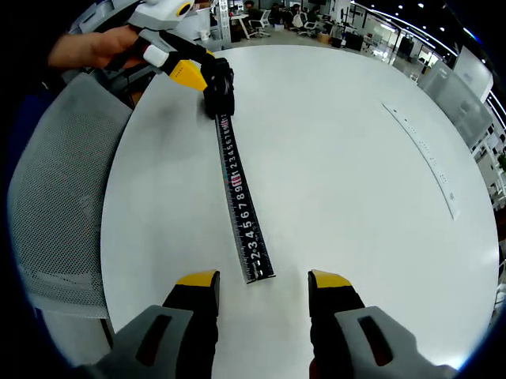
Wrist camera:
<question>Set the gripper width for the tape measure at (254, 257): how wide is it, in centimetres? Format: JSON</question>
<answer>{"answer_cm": 2.4}</answer>
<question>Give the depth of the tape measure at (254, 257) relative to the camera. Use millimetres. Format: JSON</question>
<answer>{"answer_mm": 137}</answer>
